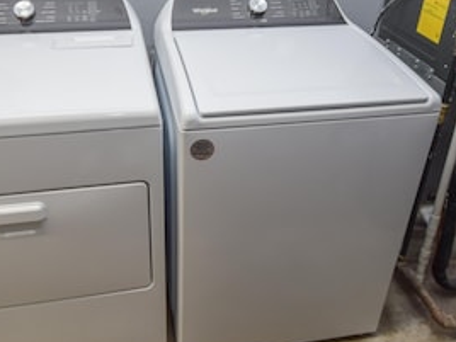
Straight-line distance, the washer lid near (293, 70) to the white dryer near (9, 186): 0.81 metres.
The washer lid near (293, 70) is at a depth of 1.62 metres.
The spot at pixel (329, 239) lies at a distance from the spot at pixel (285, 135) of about 0.41 metres.
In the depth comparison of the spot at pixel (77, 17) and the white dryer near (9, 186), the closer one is the white dryer near (9, 186).
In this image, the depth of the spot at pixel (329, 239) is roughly 1.68 metres.
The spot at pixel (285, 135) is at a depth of 1.47 metres.
